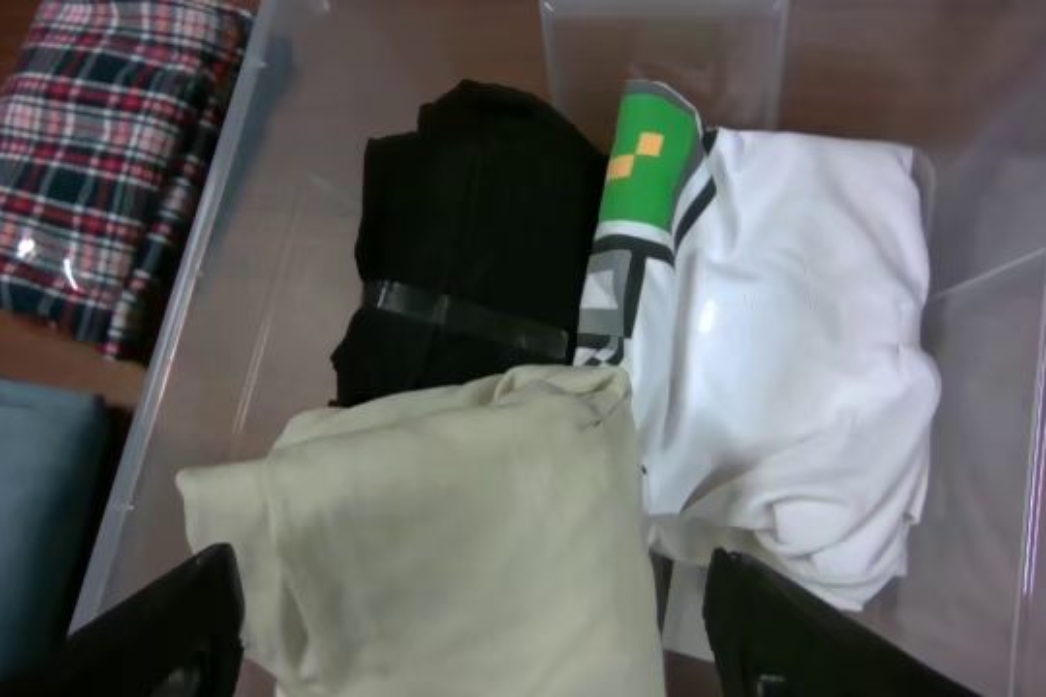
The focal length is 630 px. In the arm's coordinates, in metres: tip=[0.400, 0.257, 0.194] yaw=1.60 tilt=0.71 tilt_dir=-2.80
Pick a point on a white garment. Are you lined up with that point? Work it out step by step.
White garment: at (804, 349)
Spot straight below the gripper: (602, 526)
Offset right in the picture: about 0.081 m
Offset up in the picture: about 0.066 m
Picture right, in the arm's axes = (cos(yaw), sin(yaw)) = (cos(1.60), sin(1.60)) = (-0.029, 1.000)
Picture up, in the arm's axes = (-sin(yaw), cos(yaw)) = (-1.000, -0.029)
Move = offset right * picture right + offset up * picture up = 0.081 * (-0.029, 1.000) + 0.066 * (-1.000, -0.029) = (-0.068, 0.079) m
New position = tip + move = (0.400, 0.257) + (-0.068, 0.079) = (0.332, 0.336) m
Length of the move = sqrt((-0.068)^2 + 0.079^2) = 0.104 m
Lined up (within 0.02 m)? 0.104 >= 0.02, so no
